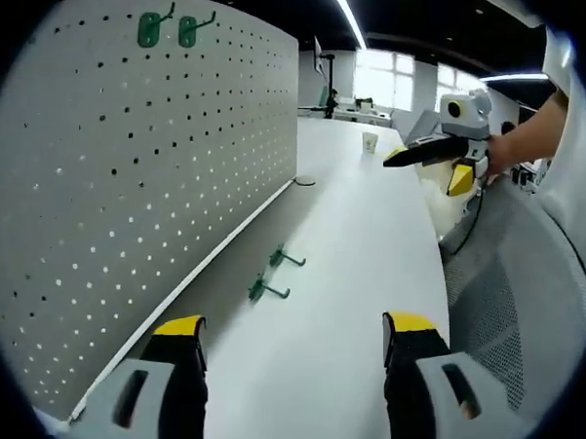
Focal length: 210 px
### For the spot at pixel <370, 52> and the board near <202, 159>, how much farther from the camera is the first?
356.8 cm

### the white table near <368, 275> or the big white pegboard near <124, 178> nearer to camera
the big white pegboard

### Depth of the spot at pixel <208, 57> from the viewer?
17.7 cm

